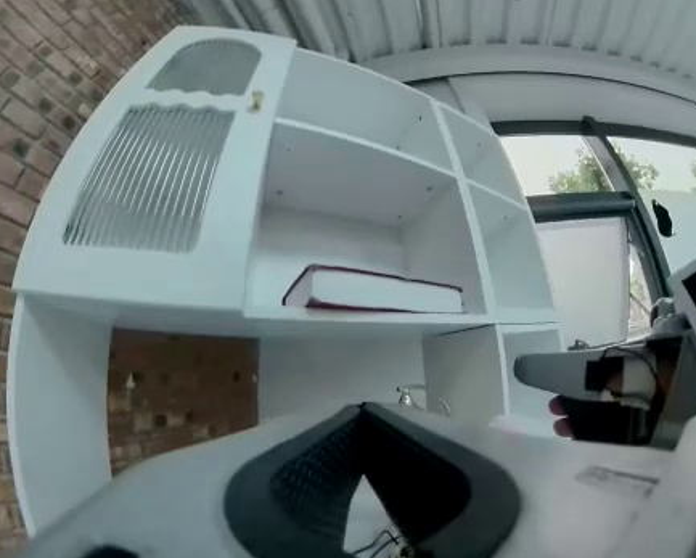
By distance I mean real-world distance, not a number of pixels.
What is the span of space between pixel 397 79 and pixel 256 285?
4.934 ft

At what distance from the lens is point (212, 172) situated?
27.6 centimetres

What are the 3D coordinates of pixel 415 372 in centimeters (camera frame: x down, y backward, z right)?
(32.2, -78.5, 23.3)

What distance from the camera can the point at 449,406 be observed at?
465 mm

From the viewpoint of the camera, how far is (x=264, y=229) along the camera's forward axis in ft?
1.807

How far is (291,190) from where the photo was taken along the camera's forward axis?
0.527 meters

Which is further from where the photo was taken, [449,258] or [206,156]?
[449,258]

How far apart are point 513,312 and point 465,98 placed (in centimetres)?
135.7

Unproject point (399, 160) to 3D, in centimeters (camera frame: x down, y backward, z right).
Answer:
(-23.7, -45.0, 10.1)

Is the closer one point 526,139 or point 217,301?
point 217,301

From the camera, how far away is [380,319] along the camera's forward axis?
308mm

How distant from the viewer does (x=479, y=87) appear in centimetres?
116.1

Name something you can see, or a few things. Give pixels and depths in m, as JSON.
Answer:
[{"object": "flat book", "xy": [370, 293], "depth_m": 0.305}]

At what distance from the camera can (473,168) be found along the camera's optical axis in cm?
79.3

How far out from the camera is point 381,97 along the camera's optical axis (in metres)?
0.599

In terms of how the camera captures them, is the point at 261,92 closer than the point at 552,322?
Yes

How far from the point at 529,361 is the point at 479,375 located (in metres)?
0.290

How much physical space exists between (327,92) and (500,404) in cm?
83.9
